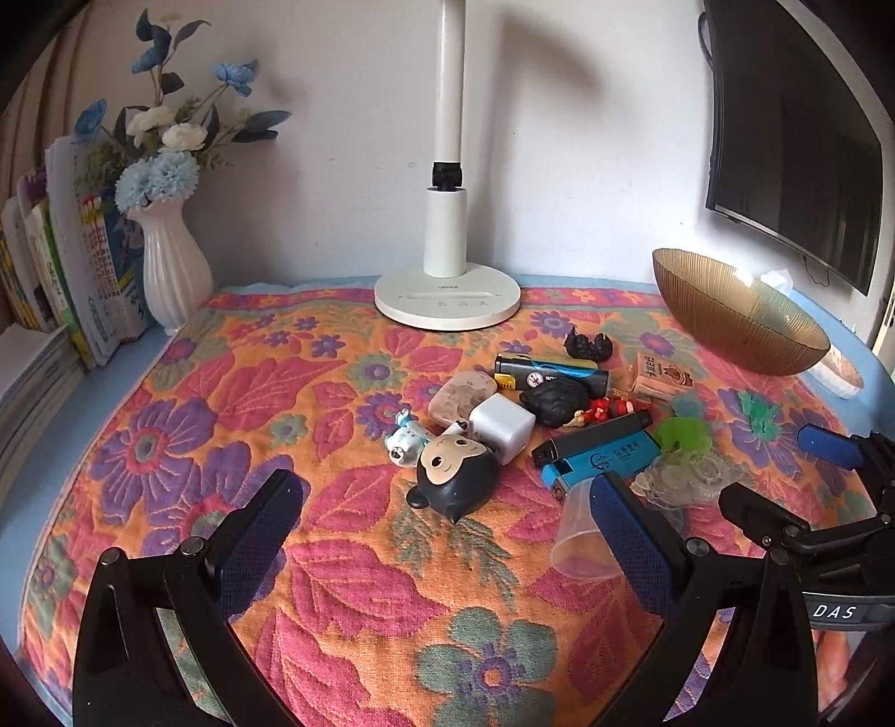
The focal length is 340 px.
(1) To swap the places of the white vase and the round-headed black toy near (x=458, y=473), which way in the image must the white vase move, right or left?
Solution: right
(2) If a scanner read the photo column by column starting from the left, which would it reach first: the round-headed black toy or the white vase?
Solution: the white vase
(3) If the arm drove the camera straight at either of the white charger cube near (x=502, y=425) or the white vase at the same speed, which would leave more time to stop before impact?
Solution: the white vase
(4) Assuming identical actual sizes, which would cover fewer pixels: the white vase or the round-headed black toy?
Solution: the white vase
